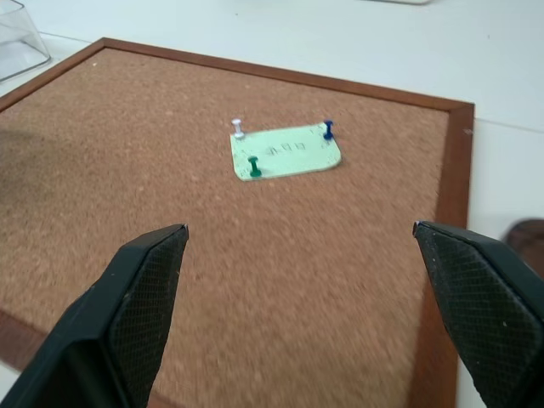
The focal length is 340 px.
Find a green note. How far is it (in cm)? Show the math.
Location: (286, 152)
Opposite edges: (233, 159), (336, 145)
Apparent size = √((336 − 233)² + (159 − 145)²) = 104 px
Actual size ≈ 7.5 cm
Depth = focal length × actual size / apparent size = 340 × 7.5 / 104 = 24.5 cm
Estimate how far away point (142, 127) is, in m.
0.265
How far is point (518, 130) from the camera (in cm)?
26.1
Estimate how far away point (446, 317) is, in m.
0.083
